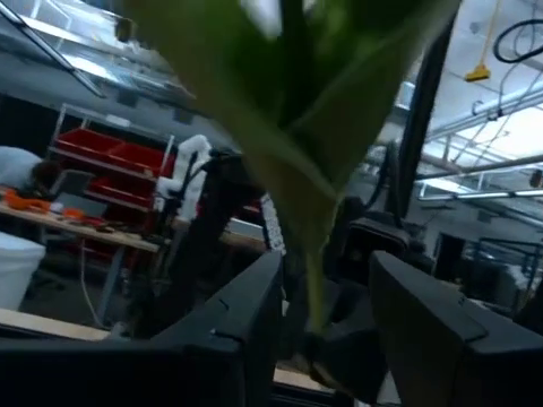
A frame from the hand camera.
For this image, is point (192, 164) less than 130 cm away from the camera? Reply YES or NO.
NO
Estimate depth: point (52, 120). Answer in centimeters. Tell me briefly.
The depth of point (52, 120) is 374.1 cm.
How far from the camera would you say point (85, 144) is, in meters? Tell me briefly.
From the viewpoint of this photo, point (85, 144) is 3.593 m away.
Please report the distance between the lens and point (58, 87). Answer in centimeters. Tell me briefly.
Point (58, 87) has a depth from the camera of 407.7 cm.
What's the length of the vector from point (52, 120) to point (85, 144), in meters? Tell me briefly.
Taking depth into account, point (52, 120) and point (85, 144) are 0.485 m apart.
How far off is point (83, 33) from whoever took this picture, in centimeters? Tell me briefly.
The camera is separated from point (83, 33) by 394.8 cm.
